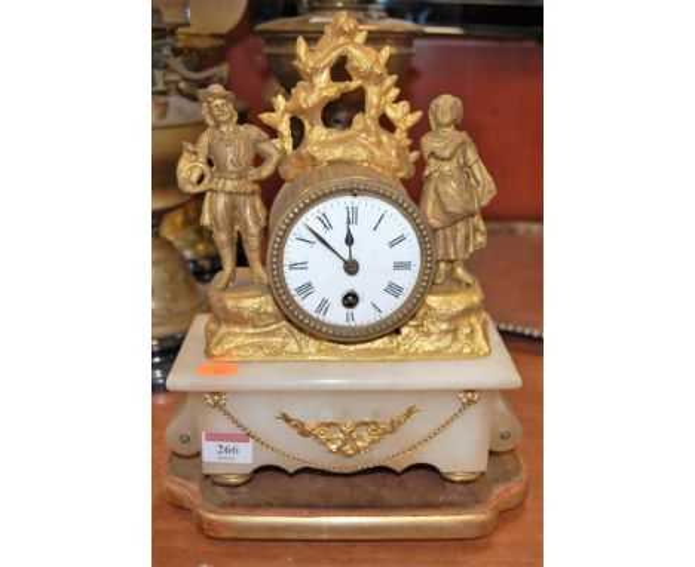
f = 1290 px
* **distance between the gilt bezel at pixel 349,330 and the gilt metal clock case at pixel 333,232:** 2.3 in.
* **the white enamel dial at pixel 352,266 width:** 3.4 in.
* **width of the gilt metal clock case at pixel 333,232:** 3.8 in.
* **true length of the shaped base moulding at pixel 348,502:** 8.1 in.
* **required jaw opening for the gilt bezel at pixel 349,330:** 3.8 in.
